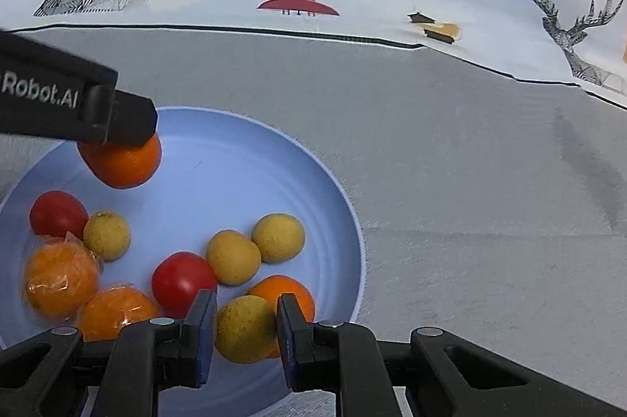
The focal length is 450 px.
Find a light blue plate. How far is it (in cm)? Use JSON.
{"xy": [230, 171], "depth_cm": 27.8}
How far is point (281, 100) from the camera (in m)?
0.33
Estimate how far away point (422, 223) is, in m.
0.27
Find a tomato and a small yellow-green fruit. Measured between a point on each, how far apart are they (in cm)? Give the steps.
Tomato: at (57, 214), depth ≈ 22.7 cm
Small yellow-green fruit: at (233, 257), depth ≈ 22.0 cm
Offset across the image ≈ 9.8 cm
Depth offset = 22.7 - 22.0 = 0.7 cm
Total distance = √(offset across the image² + depth offset²) = √(9.8² + 0.7²) = 9.8 cm
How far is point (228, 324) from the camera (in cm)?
14.0
